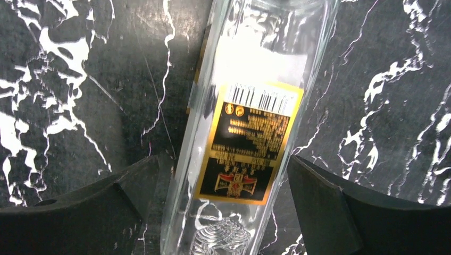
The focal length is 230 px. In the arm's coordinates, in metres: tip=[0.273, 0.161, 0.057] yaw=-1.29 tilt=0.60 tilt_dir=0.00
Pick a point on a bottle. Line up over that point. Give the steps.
Bottle: pixel (223, 201)
Going straight down, the gripper lands at: (222, 159)
Error right in the picture ≈ -0.003 m
Error up in the picture ≈ -0.019 m
Picture right, in the arm's axes = (cos(yaw), sin(yaw)) = (cos(-1.29), sin(-1.29)) = (0.277, -0.961)
Picture up, in the arm's axes = (-sin(yaw), cos(yaw)) = (0.961, 0.277)
Move = error right · picture right + error up · picture up = -0.003 · (0.277, -0.961) + (-0.019) · (0.961, 0.277) = (-0.019, -0.002) m
New position = tip + move = (0.273, 0.161) + (-0.019, -0.002) = (0.254, 0.159) m
Distance to move = √((-0.019)² + (-0.002)²) = 0.019 m
Already lined up (within 0.02 m)? 0.019 < 0.02, so yes
